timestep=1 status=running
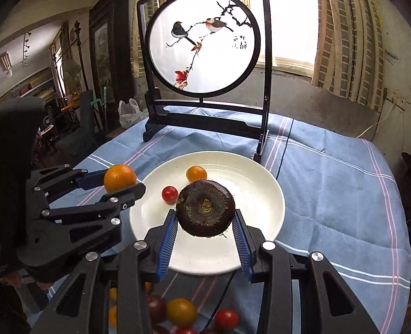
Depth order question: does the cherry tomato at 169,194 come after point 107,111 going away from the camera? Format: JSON {"estimate": false}
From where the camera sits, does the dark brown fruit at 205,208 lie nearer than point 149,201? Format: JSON {"estimate": true}
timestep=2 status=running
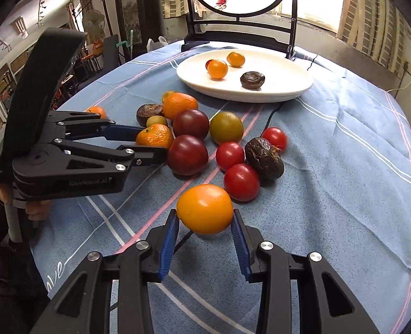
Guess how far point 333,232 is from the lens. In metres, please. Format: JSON {"estimate_m": 0.108}
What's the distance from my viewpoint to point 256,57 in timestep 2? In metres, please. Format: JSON {"estimate_m": 0.331}
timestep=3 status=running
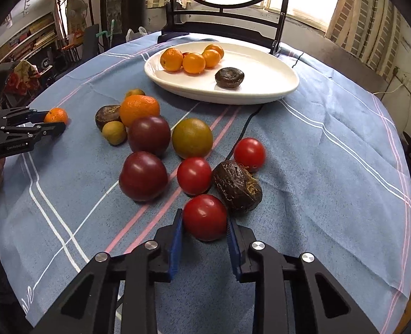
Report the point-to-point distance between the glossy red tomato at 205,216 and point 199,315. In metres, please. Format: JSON {"estimate_m": 0.074}
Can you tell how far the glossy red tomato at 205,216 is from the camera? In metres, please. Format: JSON {"estimate_m": 0.104}
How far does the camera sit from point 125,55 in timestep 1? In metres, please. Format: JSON {"estimate_m": 1.160}
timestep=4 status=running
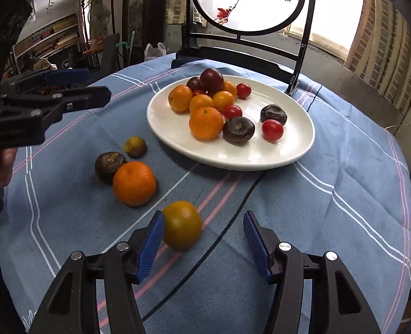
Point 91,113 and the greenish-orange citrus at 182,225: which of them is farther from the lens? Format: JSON {"estimate": "point 91,113"}
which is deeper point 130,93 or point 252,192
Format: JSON {"estimate": "point 130,93"}
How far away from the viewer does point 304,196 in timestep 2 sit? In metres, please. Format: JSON {"estimate_m": 0.138}
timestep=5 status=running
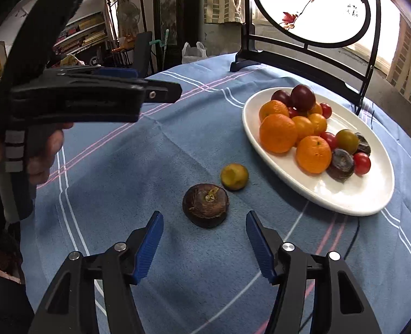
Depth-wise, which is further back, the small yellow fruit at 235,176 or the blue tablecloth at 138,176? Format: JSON {"estimate": "blue tablecloth"}
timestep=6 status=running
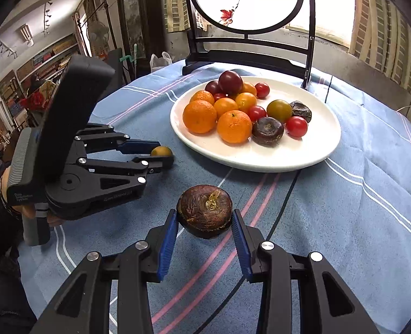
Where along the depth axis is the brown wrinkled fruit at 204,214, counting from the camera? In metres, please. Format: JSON {"estimate_m": 0.113}
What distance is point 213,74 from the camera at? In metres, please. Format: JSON {"estimate_m": 0.406}
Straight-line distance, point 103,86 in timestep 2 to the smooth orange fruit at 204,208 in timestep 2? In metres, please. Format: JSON {"estimate_m": 0.449}
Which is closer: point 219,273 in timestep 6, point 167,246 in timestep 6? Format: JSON {"estimate": "point 167,246 in timestep 6"}
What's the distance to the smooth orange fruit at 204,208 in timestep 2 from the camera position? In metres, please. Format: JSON {"estimate_m": 0.101}
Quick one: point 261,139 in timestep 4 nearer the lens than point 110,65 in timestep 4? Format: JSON {"estimate": true}
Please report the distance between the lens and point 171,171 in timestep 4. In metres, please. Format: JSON {"estimate_m": 0.194}
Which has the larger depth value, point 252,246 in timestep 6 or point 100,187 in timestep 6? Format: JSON {"estimate": "point 100,187 in timestep 6"}
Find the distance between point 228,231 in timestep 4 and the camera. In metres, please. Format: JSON {"estimate_m": 0.151}
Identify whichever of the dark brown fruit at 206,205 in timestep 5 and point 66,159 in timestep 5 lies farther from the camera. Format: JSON {"estimate": "point 66,159 in timestep 5"}
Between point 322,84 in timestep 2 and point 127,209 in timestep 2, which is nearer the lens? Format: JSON {"estimate": "point 127,209 in timestep 2"}
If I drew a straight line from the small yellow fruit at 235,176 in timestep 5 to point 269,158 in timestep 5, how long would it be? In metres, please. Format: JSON {"estimate_m": 0.037}
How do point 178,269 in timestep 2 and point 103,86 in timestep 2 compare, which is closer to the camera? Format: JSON {"estimate": "point 178,269 in timestep 2"}
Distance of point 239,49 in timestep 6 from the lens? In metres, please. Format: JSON {"estimate_m": 0.977}
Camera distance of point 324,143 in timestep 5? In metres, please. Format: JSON {"estimate_m": 0.151}
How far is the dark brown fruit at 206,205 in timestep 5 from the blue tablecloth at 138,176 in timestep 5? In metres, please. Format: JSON {"estimate_m": 0.093}
